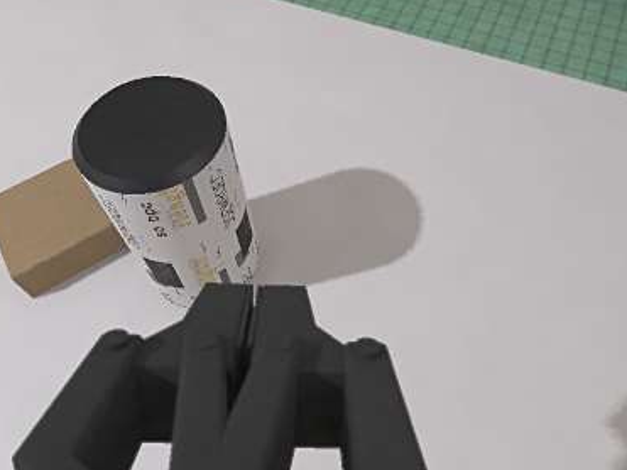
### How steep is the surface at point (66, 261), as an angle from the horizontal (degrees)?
around 89°

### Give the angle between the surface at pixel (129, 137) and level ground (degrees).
around 0°

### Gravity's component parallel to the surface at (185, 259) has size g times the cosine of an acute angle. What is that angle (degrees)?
around 0°

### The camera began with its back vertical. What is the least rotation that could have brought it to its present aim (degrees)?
around 59°

